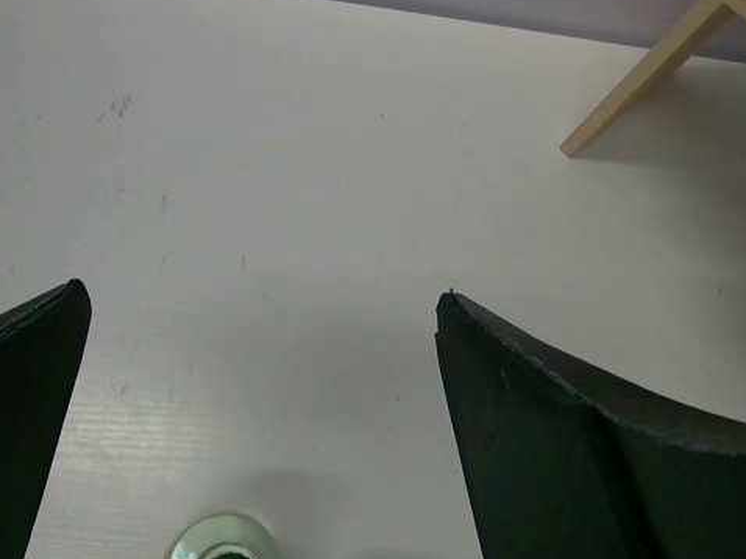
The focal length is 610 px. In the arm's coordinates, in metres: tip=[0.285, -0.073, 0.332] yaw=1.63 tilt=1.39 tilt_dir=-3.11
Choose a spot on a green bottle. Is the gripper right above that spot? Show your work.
Green bottle: pixel (227, 558)
Spot straight below the gripper: (201, 473)
Offset right in the image ~ 0.008 m
Offset up in the image ~ -0.054 m
Image right, in the arm's axes = (cos(yaw), sin(yaw)) = (cos(1.63), sin(1.63)) = (-0.059, 0.998)
Image up, in the arm's axes = (-sin(yaw), cos(yaw)) = (-0.998, -0.059)
Move = offset right * image right + offset up * image up = 0.008 * (-0.059, 0.998) + (-0.054) * (-0.998, -0.059) = (0.053, 0.011) m
Target = tip + move = (0.285, -0.073) + (0.053, 0.011) = (0.338, -0.062) m
Distance to move = sqrt(0.053**2 + 0.011**2) = 0.054 m
Lined up (within 0.02 m)? 0.054 >= 0.02, so no
